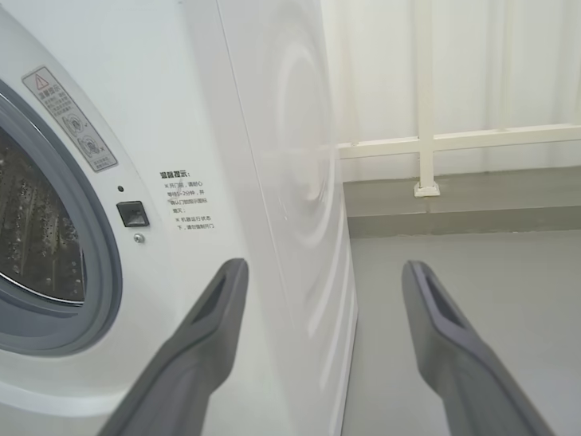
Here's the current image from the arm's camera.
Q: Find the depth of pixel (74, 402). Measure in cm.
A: 46.2cm.
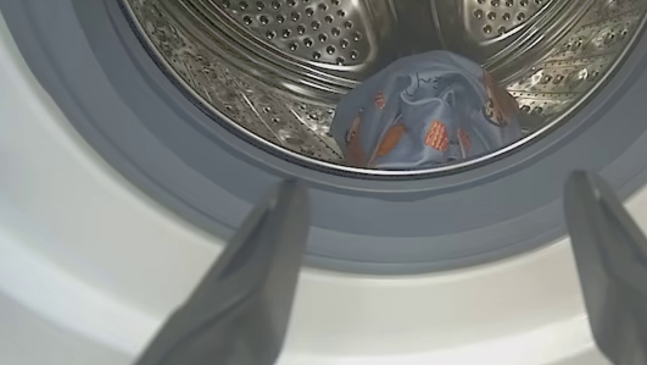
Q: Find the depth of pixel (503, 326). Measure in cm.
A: 37.4cm.
